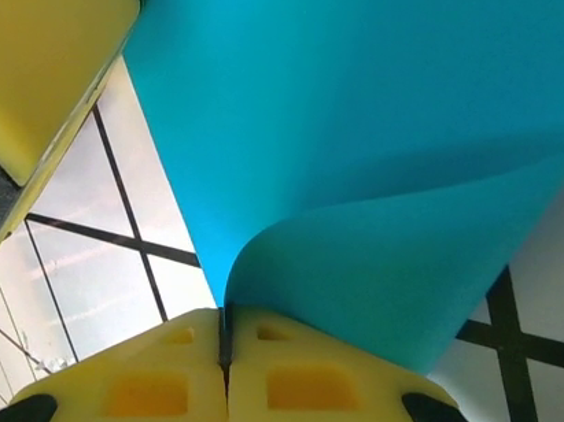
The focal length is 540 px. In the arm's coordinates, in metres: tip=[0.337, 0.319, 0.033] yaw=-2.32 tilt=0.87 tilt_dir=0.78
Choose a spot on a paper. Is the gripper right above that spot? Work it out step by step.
Paper: pixel (351, 8)
Where the gripper would land: (301, 287)
Gap right in the image ≈ 0.008 m
Gap up in the image ≈ 0.054 m
Image right, in the arm's axes = (cos(yaw), sin(yaw)) = (cos(-2.32), sin(-2.32)) = (-0.681, -0.732)
Image up, in the arm's axes = (-sin(yaw), cos(yaw)) = (0.732, -0.681)
Move = gap right × image right + gap up × image up = 0.008 × (-0.681, -0.732) + 0.054 × (0.732, -0.681) = (0.034, -0.043) m
Target = tip + move = (0.337, 0.319) + (0.034, -0.043) = (0.371, 0.276) m
Distance to move = √(0.034² + (-0.043)²) = 0.055 m
Lined up (within 0.02 m)? 0.055 ≥ 0.02, so no
